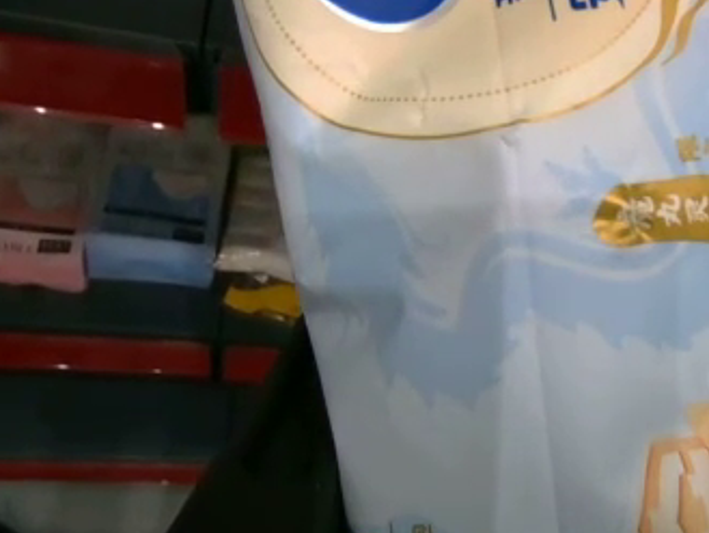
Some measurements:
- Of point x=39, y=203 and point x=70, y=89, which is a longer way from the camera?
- Point x=39, y=203.
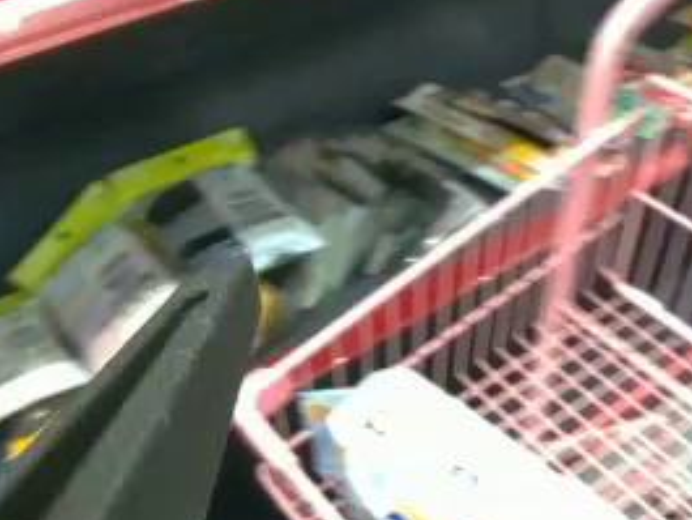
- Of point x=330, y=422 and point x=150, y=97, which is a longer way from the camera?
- Point x=150, y=97.
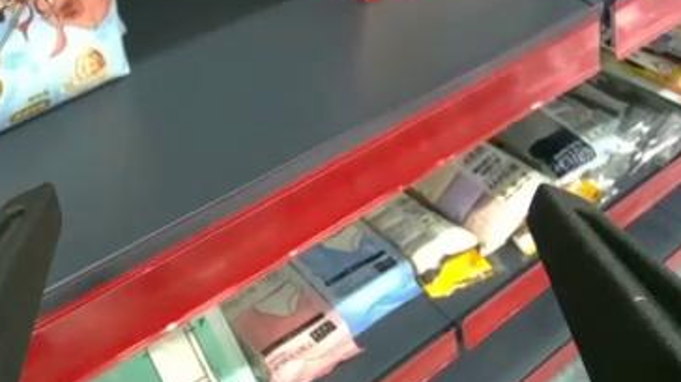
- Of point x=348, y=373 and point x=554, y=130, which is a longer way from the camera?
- Point x=554, y=130.
